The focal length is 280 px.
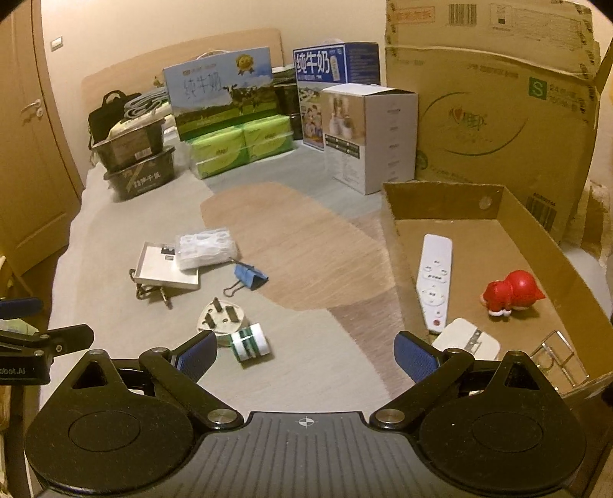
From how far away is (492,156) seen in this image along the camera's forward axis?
36.1cm

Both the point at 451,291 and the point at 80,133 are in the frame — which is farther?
the point at 80,133

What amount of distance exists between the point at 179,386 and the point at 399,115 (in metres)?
0.509

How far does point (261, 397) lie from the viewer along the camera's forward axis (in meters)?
0.237

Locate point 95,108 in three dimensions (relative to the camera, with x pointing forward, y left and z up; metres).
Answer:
(1.136, 1.223, 0.910)

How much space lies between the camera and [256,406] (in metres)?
0.231

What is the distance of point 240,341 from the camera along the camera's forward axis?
0.835ft

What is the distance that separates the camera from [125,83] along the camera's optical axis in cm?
115.6

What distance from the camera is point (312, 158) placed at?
2.165 ft

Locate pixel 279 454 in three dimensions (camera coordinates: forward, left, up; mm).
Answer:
(46, 5, -36)

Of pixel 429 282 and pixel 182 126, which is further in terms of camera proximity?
pixel 182 126

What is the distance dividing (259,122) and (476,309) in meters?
0.627

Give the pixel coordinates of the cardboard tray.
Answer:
(391, 245)

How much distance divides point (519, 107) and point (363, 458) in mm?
455

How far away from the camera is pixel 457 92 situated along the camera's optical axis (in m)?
0.354

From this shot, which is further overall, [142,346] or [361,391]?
[142,346]

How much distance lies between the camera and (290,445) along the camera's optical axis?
0.159 feet

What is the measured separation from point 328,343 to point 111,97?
1773 mm
